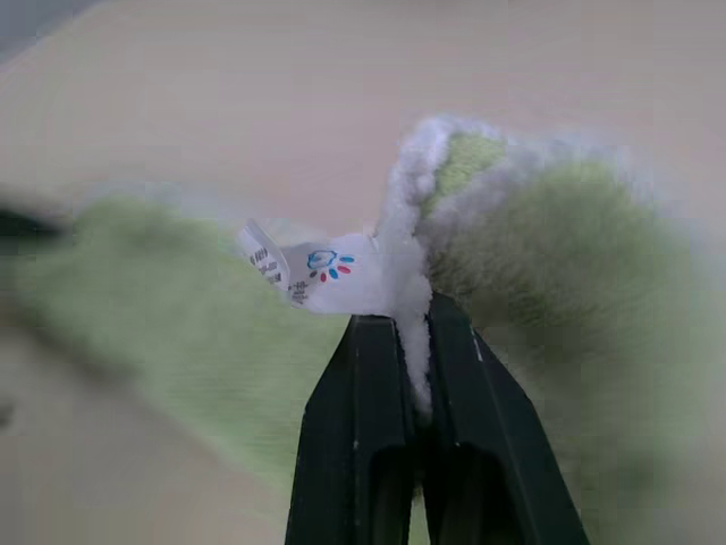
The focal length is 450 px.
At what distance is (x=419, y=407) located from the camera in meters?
0.066

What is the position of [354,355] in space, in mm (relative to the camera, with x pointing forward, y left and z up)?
(69, 0, -13)

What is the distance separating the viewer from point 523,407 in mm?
63

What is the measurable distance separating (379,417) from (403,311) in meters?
0.021

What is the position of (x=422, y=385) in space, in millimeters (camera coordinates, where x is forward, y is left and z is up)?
(68, -10, -17)

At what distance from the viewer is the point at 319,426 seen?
62 mm

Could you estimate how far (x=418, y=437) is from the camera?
6.5 centimetres

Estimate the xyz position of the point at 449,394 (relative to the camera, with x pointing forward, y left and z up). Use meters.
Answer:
(0.062, -0.013, -0.017)

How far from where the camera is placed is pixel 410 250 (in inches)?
3.38

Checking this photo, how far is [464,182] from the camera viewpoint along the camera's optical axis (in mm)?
94

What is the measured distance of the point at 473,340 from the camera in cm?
7.0

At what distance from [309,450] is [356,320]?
2.3 cm

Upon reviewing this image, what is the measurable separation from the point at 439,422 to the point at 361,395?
0.038 feet

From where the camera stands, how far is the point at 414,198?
0.092 meters

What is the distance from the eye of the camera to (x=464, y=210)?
93 millimetres
